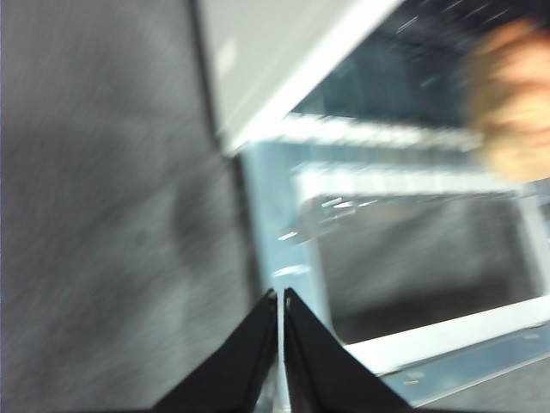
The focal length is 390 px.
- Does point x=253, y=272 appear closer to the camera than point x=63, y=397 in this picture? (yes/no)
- No.
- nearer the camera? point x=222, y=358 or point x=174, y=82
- Point x=222, y=358.
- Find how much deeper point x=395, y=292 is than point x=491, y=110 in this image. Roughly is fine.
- Around 43 mm.
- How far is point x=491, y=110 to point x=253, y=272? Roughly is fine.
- Around 184 mm.
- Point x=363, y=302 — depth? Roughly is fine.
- Around 278 mm.
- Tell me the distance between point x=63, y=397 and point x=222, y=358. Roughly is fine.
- Around 150 mm.
